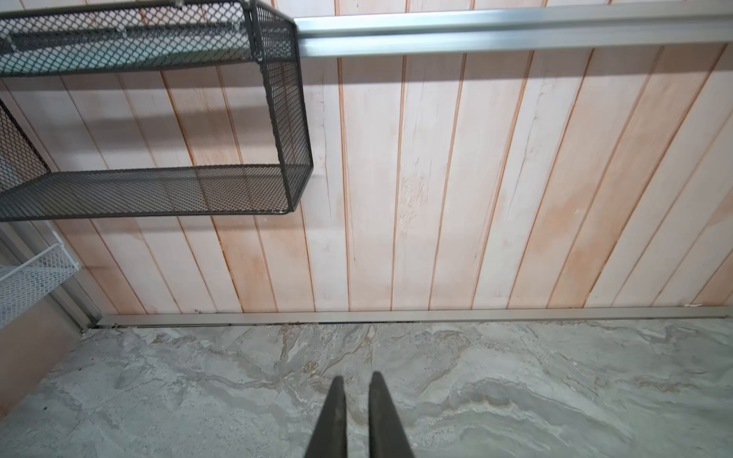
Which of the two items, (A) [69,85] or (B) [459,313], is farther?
(B) [459,313]

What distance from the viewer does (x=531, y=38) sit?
0.255m

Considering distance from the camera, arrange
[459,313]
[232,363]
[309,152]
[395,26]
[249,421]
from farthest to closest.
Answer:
[459,313]
[232,363]
[249,421]
[309,152]
[395,26]

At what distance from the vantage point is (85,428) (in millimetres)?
309

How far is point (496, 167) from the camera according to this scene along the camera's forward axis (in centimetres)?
35.1

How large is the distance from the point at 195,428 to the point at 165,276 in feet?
0.790

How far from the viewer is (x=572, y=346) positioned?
0.394 metres

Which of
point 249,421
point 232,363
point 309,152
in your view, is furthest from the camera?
point 232,363

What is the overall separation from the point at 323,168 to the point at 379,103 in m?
0.103

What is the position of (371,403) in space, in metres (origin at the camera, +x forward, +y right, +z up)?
(0.078, 0.001, -0.049)

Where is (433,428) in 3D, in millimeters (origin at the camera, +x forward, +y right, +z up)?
(310, 78, -222)

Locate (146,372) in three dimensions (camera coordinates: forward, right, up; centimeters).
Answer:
(36.5, -32.0, -19.6)

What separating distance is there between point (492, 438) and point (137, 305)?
1.961ft

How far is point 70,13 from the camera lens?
15.4 centimetres

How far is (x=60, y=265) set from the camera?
32.8 centimetres

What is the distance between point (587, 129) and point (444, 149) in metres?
0.168

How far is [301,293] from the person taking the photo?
454 mm

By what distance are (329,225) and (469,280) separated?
24.3 centimetres

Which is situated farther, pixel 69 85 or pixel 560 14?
pixel 69 85

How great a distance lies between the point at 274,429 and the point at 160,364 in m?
0.210

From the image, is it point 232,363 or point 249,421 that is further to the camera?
point 232,363

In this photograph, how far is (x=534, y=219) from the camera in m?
0.387

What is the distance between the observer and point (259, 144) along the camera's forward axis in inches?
13.22
